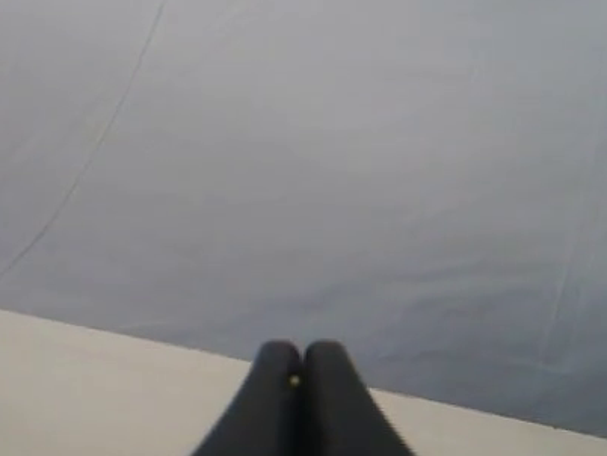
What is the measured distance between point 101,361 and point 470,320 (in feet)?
1.579

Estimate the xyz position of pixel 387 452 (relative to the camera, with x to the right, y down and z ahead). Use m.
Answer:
(0.009, 0.025, 0.085)

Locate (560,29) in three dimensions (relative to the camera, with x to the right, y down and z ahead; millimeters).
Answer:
(295, -228, 852)

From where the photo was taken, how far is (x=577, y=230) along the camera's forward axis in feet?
3.090

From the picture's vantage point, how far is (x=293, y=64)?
789mm

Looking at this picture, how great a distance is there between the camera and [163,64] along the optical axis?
2.481ft

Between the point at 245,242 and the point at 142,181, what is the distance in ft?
0.437

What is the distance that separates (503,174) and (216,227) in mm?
349

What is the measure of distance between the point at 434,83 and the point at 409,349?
1.075 feet

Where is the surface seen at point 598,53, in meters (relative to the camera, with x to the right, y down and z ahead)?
(0.346, -0.205, 0.874)

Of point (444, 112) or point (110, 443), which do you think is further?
point (444, 112)

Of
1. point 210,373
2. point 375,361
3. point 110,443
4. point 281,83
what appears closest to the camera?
point 110,443

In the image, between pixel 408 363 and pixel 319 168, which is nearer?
pixel 319 168

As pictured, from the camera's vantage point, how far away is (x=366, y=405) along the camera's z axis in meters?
0.097

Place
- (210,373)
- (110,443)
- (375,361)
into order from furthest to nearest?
1. (375,361)
2. (210,373)
3. (110,443)

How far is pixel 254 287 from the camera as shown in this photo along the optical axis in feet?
2.798

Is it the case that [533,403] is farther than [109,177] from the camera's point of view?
Yes

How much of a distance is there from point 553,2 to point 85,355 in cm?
62.6

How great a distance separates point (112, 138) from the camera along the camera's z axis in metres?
0.764

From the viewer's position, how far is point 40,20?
0.717 m

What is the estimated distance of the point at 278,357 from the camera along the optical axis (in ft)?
0.365

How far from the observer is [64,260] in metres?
0.786

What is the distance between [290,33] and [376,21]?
96 millimetres
